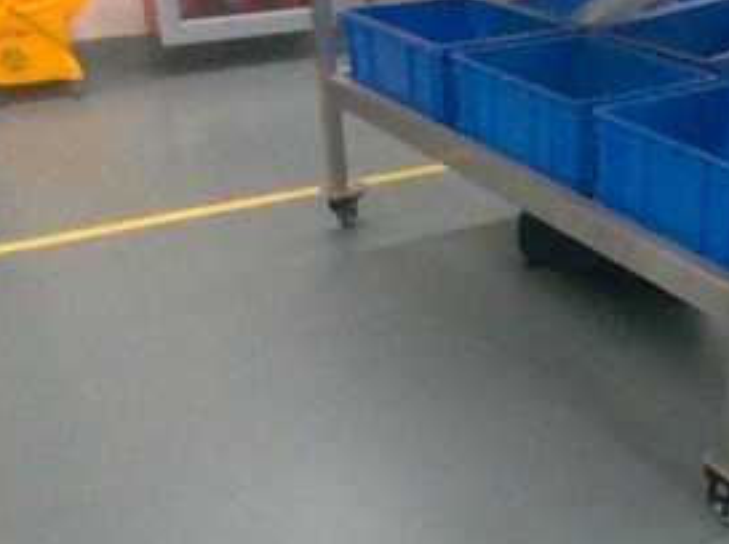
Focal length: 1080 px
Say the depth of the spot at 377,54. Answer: 244.2 cm
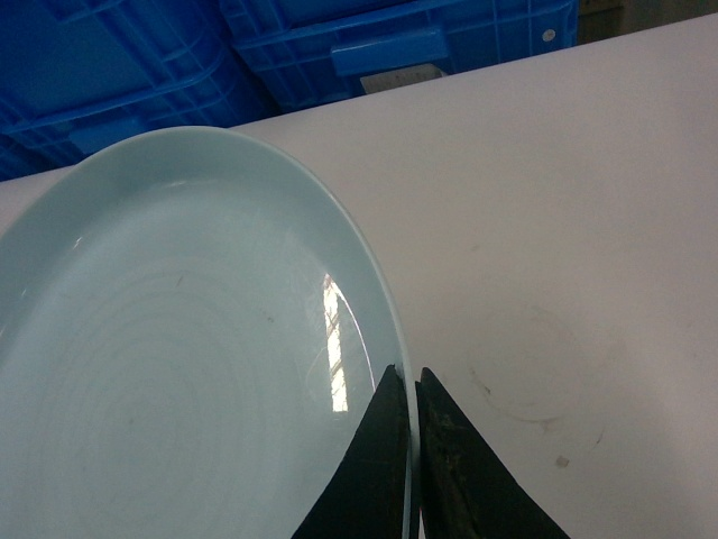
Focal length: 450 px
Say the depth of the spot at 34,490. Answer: 13.6 cm
